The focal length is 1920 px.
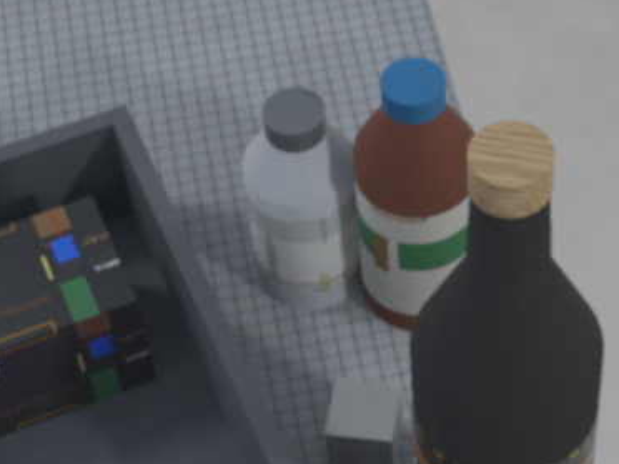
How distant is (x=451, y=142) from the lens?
2.922 ft

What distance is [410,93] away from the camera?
2.854 ft

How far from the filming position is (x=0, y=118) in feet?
3.572

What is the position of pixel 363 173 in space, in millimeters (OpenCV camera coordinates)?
(25, -27, 903)

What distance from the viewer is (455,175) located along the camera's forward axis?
89.5 cm

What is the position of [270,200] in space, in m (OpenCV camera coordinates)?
(-0.019, -0.015, 0.929)

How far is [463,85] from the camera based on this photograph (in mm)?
2310

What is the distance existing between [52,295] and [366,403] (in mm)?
157

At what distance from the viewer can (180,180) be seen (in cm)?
105.2

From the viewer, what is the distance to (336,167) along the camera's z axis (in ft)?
3.043

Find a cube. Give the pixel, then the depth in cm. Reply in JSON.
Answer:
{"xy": [365, 426], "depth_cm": 90.9}

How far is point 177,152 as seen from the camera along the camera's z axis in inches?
41.93

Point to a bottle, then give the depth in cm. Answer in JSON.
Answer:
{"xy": [505, 408], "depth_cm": 71.9}
